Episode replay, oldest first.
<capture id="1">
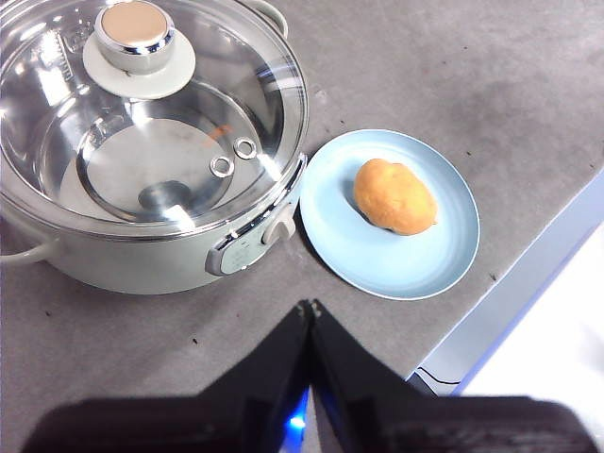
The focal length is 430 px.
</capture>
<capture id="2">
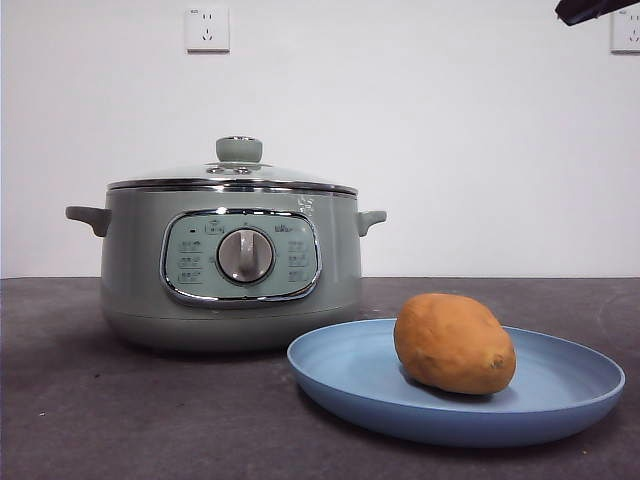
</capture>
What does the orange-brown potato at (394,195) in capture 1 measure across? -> 6.5 centimetres, roughly.
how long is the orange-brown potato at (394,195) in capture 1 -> I'd guess 9.2 centimetres.
